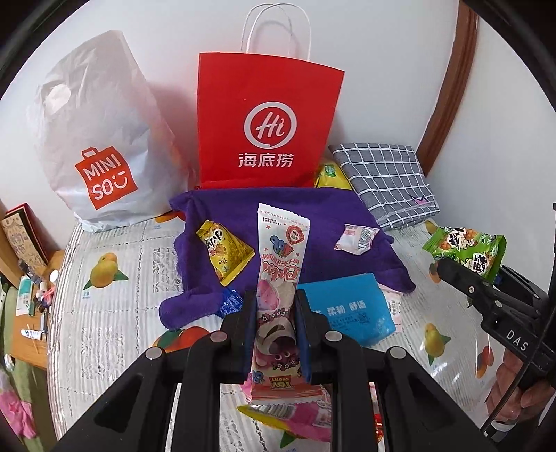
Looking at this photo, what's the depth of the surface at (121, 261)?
approximately 27.2cm
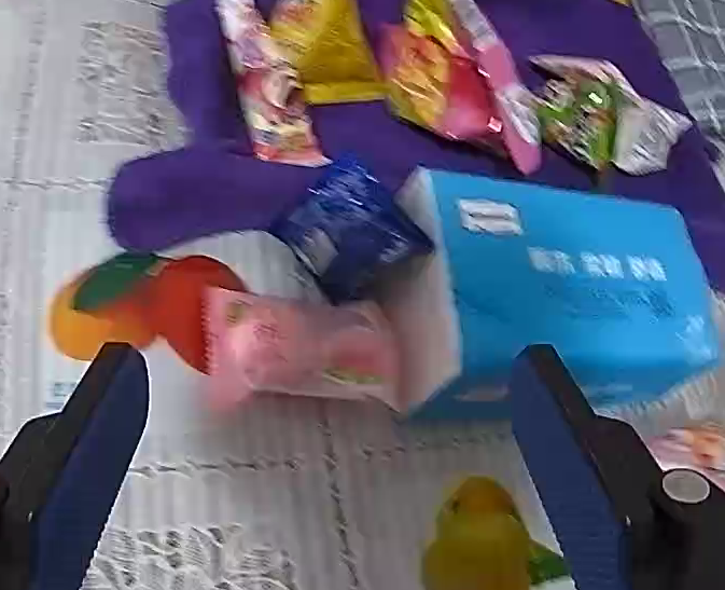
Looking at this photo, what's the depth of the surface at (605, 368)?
approximately 25.8cm
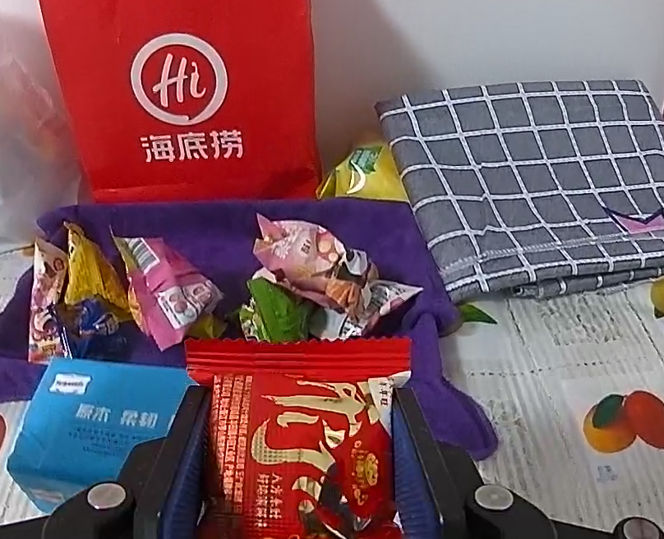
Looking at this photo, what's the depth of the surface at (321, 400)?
approximately 10.9cm
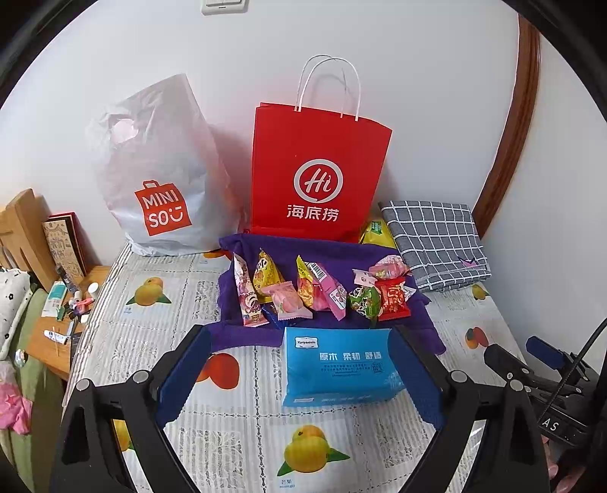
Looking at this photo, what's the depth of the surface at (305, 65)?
approximately 32.6cm
